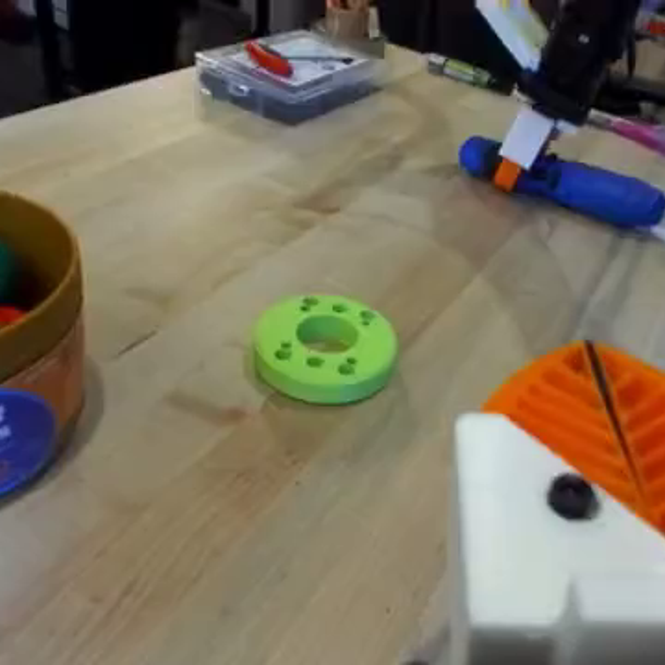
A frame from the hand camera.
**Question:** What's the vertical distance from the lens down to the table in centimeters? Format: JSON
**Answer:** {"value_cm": 28}

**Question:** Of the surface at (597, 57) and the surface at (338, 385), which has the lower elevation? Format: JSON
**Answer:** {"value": "surface at (338, 385)"}

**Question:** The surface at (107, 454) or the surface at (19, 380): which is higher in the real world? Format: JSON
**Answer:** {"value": "surface at (19, 380)"}

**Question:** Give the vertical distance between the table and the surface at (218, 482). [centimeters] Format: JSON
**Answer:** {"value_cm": 0}

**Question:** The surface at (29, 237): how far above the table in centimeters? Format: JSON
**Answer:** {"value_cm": 8}

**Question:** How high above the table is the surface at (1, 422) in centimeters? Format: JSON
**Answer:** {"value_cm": 5}

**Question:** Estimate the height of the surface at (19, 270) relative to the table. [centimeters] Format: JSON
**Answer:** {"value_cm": 7}

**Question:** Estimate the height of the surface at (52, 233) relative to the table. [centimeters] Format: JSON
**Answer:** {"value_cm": 9}

